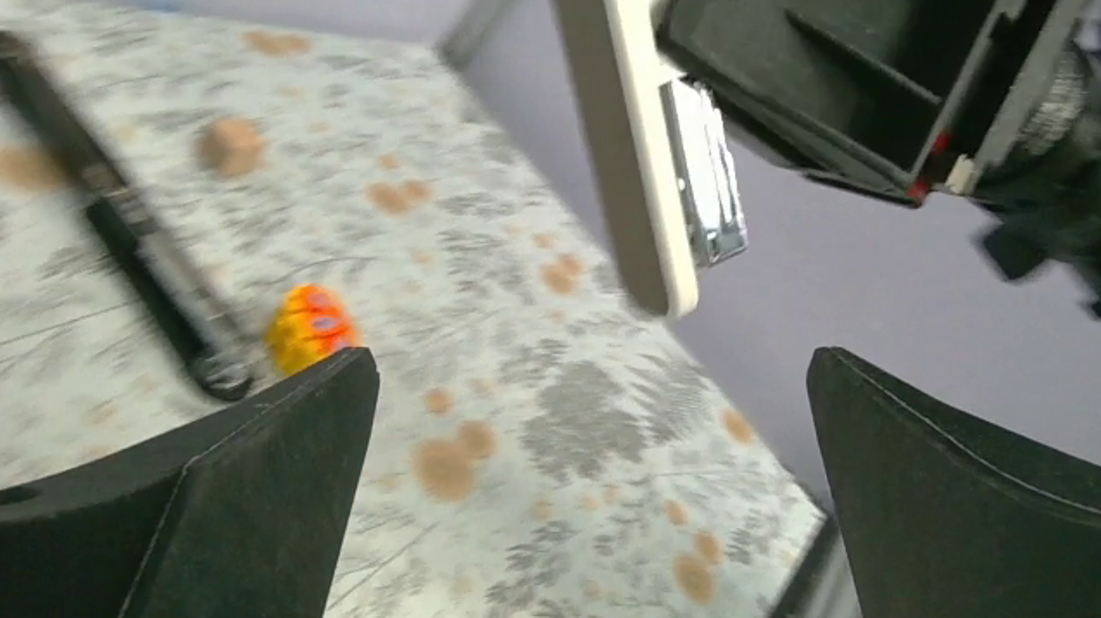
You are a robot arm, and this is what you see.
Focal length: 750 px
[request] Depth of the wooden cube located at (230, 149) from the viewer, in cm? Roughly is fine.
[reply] 53 centimetres
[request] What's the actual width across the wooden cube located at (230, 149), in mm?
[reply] 43 millimetres
